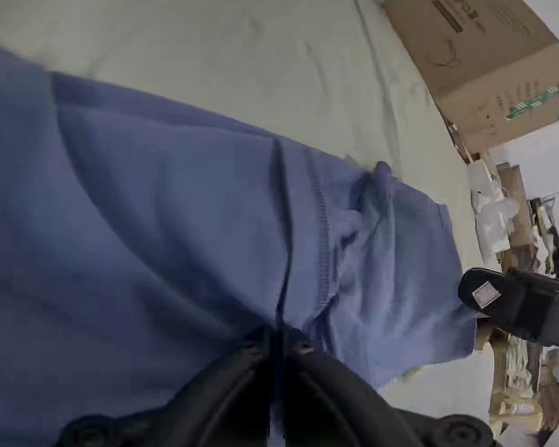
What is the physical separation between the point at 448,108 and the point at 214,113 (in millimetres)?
868

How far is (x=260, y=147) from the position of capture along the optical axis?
14.9cm

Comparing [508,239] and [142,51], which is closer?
[142,51]

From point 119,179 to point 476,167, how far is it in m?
0.94

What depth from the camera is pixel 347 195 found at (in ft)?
0.61

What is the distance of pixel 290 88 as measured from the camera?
18.6 centimetres

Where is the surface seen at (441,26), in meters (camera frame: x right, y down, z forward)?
(0.561, -0.683, 0.617)

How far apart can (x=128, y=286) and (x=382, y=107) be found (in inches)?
13.05

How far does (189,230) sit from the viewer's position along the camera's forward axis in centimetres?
11.1

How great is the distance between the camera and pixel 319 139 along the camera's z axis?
189mm

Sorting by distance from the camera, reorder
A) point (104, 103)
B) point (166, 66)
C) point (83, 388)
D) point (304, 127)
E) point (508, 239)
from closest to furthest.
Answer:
point (83, 388) → point (104, 103) → point (166, 66) → point (304, 127) → point (508, 239)

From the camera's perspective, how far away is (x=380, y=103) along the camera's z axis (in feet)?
0.98

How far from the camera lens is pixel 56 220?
0.08 m

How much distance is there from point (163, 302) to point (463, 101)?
0.94 metres

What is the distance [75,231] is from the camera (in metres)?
0.08

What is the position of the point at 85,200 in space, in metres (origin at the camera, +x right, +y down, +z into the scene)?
(-0.078, -0.009, 0.087)

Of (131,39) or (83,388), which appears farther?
(131,39)

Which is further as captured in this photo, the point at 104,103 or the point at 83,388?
the point at 104,103

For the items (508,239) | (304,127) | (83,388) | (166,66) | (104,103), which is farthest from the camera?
(508,239)

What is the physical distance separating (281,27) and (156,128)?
0.613 feet

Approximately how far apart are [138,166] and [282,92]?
12.5 centimetres

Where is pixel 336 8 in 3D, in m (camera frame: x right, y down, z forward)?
(0.100, -0.374, 0.346)

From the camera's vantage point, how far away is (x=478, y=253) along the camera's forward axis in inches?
20.81
